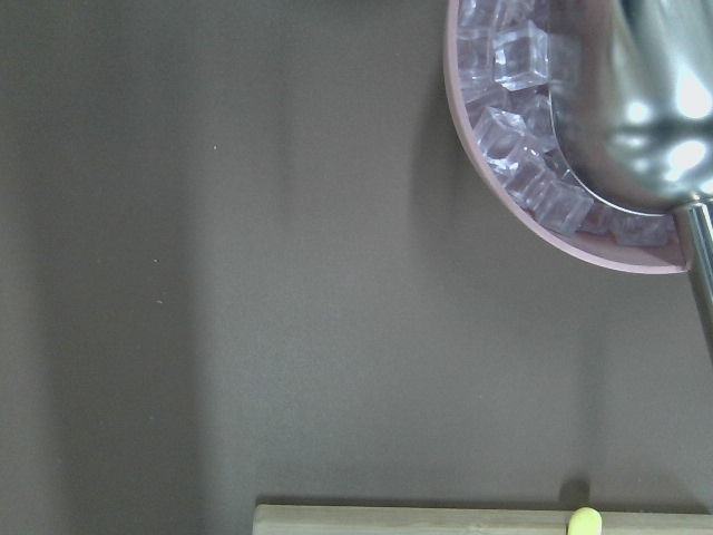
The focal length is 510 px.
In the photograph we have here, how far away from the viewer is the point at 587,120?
234 mm

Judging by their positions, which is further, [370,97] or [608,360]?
[608,360]

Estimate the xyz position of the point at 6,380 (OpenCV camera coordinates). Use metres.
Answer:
(-0.213, 0.069, 0.310)

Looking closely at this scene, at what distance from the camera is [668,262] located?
238mm

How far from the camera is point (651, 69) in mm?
222

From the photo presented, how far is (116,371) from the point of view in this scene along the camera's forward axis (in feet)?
1.034

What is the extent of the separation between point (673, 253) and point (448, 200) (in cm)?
12.2

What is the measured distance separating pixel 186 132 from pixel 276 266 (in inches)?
3.64

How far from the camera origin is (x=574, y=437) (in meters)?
0.352

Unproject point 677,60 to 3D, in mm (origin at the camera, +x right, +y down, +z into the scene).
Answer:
(136, -87, 218)

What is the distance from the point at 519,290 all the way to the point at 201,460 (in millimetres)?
232

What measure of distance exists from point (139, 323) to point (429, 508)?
22.7 cm

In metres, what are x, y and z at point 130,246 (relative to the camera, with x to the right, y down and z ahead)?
(-0.133, -0.011, 0.302)

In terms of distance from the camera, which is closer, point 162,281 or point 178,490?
point 162,281

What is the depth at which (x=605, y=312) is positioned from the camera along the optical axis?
33.7 cm

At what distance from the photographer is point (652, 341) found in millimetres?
344

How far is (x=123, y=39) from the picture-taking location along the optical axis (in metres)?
0.281

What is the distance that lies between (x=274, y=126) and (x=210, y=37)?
58 millimetres

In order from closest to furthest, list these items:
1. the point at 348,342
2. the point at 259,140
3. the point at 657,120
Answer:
the point at 657,120 → the point at 259,140 → the point at 348,342

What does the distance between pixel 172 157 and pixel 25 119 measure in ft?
0.265

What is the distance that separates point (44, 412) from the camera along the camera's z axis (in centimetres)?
31.6

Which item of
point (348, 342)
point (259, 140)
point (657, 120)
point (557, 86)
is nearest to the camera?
point (657, 120)
